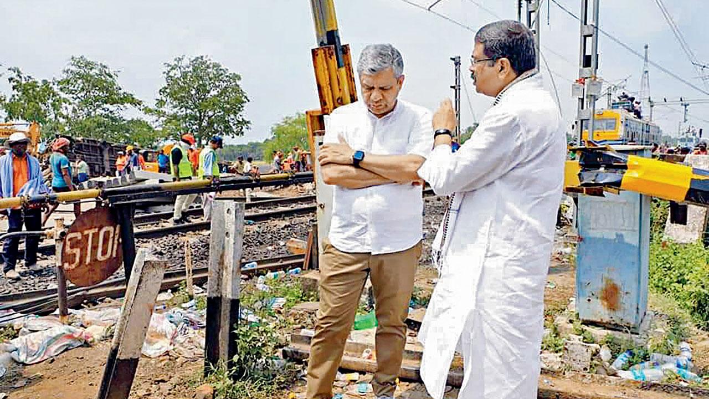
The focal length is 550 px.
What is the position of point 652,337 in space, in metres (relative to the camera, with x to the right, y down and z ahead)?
(2.29, 1.06, 4.23)

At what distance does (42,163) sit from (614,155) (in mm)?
19087

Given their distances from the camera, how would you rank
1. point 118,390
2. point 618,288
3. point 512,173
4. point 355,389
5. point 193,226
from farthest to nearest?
point 193,226
point 618,288
point 355,389
point 118,390
point 512,173

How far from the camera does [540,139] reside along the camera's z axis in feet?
6.49

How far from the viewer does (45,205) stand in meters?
4.48

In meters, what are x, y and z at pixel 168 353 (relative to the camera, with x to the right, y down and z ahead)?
(-1.33, 1.09, 3.92)

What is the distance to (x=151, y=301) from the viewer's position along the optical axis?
2.54 metres

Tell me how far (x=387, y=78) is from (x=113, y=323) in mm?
3280

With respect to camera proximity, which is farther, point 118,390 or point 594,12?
point 594,12

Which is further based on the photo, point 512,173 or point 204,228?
point 204,228

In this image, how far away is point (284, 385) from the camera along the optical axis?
3402mm

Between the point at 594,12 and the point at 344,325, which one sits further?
the point at 594,12

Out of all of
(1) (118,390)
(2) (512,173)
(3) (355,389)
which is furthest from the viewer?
(3) (355,389)

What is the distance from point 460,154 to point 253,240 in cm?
765

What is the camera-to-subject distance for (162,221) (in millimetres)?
11289

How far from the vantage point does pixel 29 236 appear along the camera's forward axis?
6832 millimetres

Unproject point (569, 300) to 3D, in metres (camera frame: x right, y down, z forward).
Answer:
(2.21, 1.04, 5.68)

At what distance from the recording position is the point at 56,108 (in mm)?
35938

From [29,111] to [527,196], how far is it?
36.9m

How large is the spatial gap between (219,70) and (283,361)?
44.0 m

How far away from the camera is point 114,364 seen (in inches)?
98.6

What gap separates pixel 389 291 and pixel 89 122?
42.2 metres

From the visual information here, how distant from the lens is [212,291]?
3.33 m
